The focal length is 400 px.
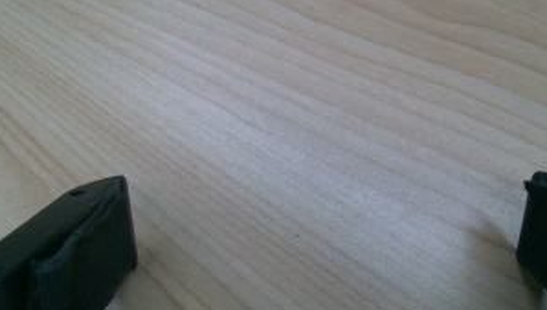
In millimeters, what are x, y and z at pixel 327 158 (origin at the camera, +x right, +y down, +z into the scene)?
(15, 1, 108)

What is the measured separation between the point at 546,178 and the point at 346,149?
0.157ft

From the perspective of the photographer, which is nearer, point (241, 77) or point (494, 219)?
point (494, 219)

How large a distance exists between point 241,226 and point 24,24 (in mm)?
103

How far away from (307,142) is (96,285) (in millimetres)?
63

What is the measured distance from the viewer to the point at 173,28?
5.20 inches

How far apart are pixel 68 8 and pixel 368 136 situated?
10.9cm

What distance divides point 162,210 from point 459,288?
0.076 meters

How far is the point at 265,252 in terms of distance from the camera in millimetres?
98

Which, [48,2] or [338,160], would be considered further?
[48,2]

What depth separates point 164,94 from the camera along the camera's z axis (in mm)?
120

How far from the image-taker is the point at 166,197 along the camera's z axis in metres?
0.105

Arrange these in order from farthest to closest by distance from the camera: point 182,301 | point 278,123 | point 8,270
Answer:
point 278,123
point 182,301
point 8,270

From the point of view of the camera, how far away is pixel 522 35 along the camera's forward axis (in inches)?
4.93

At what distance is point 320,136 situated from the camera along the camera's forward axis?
0.112m

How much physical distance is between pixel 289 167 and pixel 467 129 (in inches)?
2.04

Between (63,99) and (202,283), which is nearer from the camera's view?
(202,283)

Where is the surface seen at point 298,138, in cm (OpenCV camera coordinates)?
(0.7, -0.5, 11.1)

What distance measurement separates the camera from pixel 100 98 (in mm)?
120

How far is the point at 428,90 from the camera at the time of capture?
0.384 ft

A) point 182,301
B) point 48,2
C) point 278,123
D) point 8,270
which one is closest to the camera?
point 8,270

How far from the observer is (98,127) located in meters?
0.116

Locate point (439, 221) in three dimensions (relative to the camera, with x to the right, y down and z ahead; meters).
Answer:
(0.042, 0.017, 0.099)
